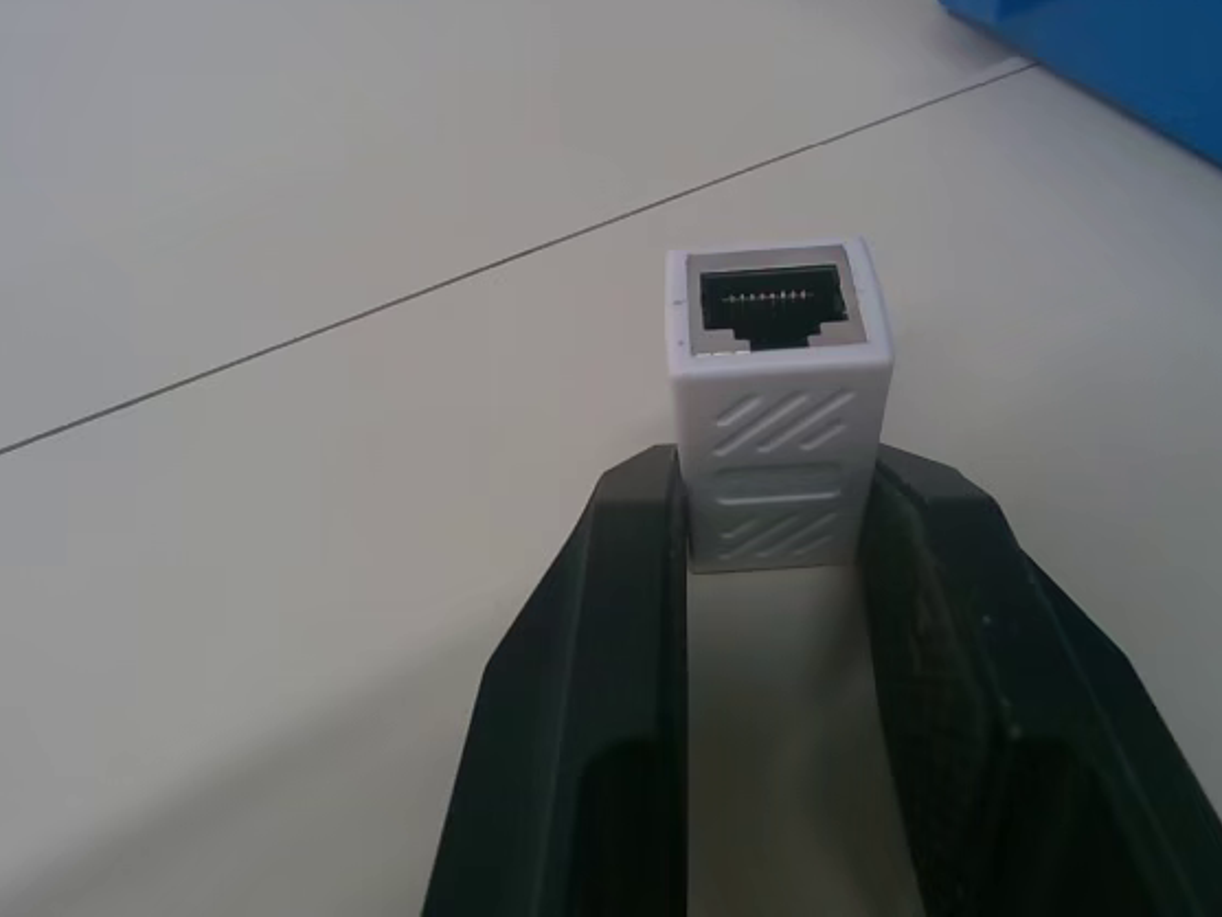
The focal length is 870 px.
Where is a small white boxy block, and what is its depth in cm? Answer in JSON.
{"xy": [779, 356], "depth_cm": 7.9}
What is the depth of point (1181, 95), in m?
0.144
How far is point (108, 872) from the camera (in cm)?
8.7
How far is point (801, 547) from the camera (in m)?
0.096
